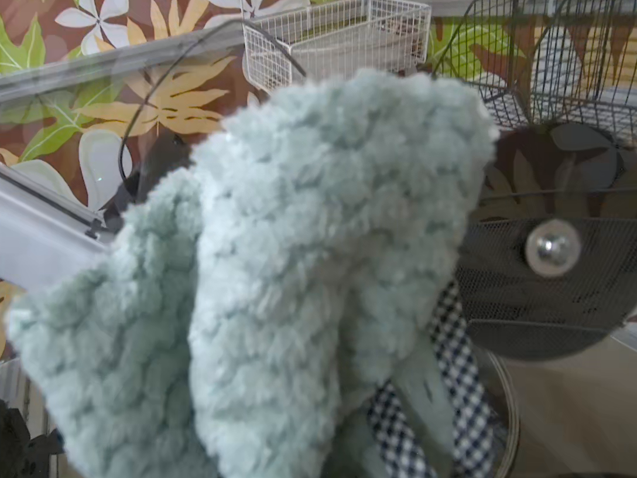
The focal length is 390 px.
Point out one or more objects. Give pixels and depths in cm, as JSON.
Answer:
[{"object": "cloth", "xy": [278, 258], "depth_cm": 6.3}]

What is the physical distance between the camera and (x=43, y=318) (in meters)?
0.062

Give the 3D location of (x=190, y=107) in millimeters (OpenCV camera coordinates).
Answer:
(-221, -210, 638)

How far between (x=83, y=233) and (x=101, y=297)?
0.657 ft

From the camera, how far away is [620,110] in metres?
0.524

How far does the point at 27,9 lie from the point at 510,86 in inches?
27.18

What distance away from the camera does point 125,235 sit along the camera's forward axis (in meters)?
0.069

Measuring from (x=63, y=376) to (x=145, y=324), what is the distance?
0.050 ft

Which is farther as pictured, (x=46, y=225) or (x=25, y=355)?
(x=46, y=225)

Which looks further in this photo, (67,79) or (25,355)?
(67,79)

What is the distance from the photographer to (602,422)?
1.649ft

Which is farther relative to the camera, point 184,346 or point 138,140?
point 138,140

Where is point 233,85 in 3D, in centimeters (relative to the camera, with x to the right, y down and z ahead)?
(-15.2, -25.3, 66.6)

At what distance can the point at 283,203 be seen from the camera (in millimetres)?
63

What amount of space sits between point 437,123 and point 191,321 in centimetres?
5.6

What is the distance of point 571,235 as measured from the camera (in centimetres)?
11.9

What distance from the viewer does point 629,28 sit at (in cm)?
48.3

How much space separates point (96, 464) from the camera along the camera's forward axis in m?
0.067
